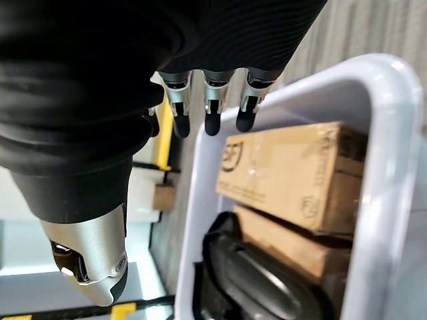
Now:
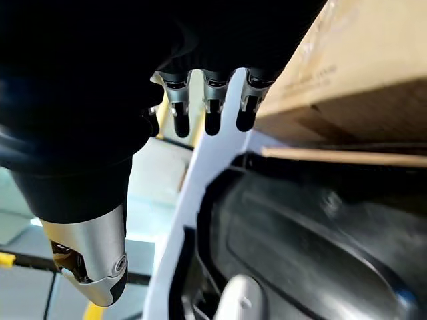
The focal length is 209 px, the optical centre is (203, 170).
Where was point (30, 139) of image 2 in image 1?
on the gripper
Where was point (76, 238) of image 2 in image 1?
on the gripper
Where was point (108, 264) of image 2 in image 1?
on the gripper
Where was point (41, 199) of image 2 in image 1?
on the gripper
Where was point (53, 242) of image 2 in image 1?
on the gripper
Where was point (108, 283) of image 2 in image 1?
on the gripper
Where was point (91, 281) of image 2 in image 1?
on the gripper
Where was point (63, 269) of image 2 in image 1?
on the gripper
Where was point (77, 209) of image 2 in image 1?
on the gripper
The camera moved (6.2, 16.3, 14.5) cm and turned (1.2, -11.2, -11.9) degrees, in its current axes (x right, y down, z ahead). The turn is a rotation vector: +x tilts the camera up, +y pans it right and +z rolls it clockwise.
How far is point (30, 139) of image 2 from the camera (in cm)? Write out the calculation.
Same point in image 1: it moves with the camera, so can't triangulate
Depth ≈ 4.9 cm
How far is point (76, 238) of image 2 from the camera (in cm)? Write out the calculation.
Same point in image 1: it moves with the camera, so can't triangulate
Depth ≈ 7.2 cm
